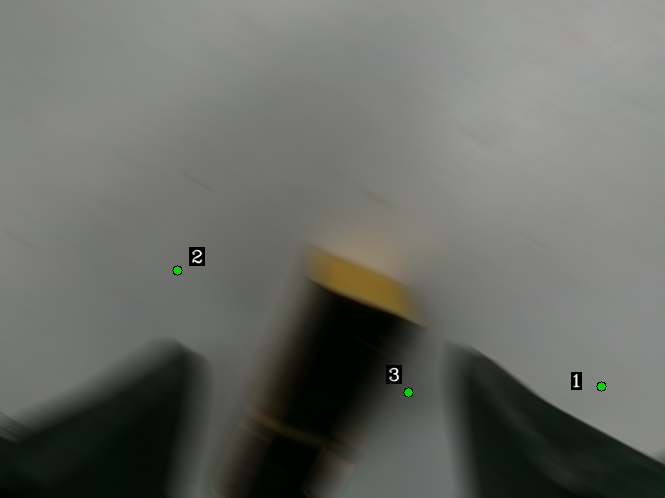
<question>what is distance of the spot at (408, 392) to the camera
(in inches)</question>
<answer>6.9</answer>
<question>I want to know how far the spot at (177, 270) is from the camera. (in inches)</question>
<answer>6.3</answer>
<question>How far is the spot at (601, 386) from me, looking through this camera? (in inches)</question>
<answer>6.9</answer>
